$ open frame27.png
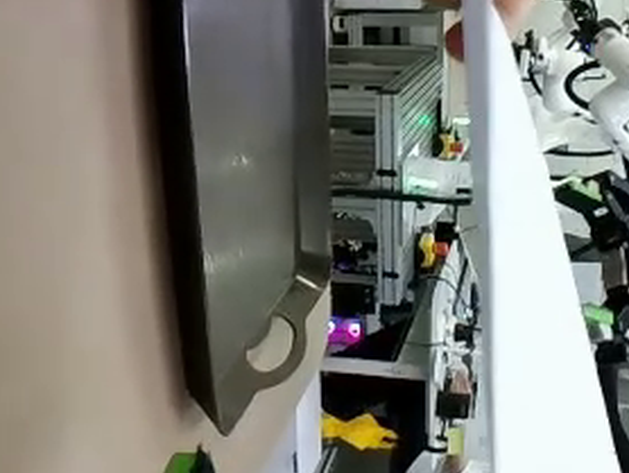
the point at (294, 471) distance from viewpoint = 2.26 m
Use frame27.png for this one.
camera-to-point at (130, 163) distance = 0.46 m
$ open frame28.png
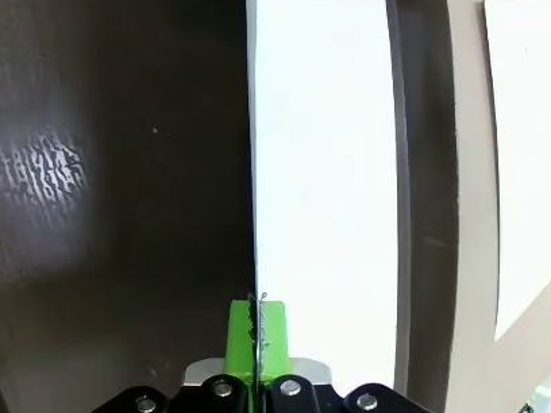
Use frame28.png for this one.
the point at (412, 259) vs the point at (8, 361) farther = The point at (412, 259)
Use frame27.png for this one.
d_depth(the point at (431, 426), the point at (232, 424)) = 1.94 m
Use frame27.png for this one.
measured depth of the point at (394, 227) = 2.20 m
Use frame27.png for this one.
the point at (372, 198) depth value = 2.18 m
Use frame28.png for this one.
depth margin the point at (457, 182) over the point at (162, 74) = 0.10 m
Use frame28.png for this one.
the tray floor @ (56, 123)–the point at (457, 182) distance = 0.23 m
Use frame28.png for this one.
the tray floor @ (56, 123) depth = 0.17 m
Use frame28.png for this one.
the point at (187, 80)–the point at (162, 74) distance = 0.01 m
